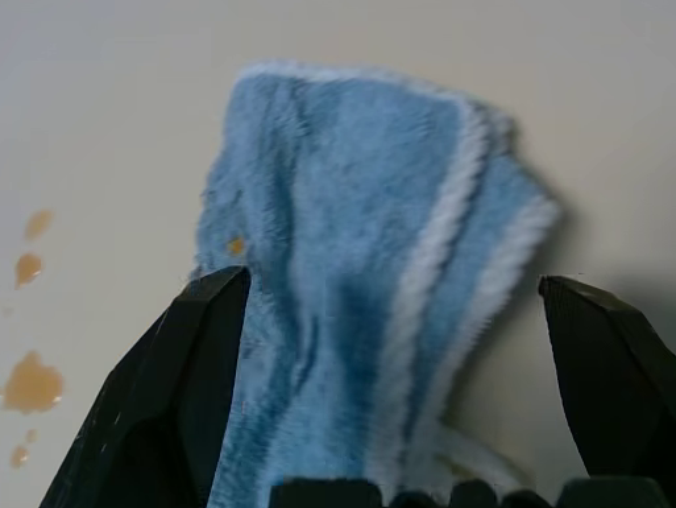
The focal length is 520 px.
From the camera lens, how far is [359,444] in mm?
154

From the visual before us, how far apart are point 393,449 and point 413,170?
3.37 inches

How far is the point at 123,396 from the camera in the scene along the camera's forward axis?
3.13 inches

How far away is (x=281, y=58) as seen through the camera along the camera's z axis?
22.6cm

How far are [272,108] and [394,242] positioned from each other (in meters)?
0.073

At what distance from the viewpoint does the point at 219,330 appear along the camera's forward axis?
10.2cm

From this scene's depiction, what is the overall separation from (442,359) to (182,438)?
91 millimetres

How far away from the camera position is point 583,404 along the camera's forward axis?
0.324 feet

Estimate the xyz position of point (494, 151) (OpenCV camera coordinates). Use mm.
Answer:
(49, -32, 159)

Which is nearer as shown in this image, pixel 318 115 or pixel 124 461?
pixel 124 461

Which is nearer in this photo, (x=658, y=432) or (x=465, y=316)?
(x=658, y=432)

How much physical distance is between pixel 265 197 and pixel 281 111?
0.033m

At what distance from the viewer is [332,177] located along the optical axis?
0.590ft

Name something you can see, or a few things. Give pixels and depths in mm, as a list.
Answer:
- rag (368, 331): 160 mm

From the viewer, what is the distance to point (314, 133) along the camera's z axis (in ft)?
0.616

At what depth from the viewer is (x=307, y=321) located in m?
0.170

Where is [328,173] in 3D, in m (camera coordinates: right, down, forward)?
(-0.003, -0.028, 0.181)
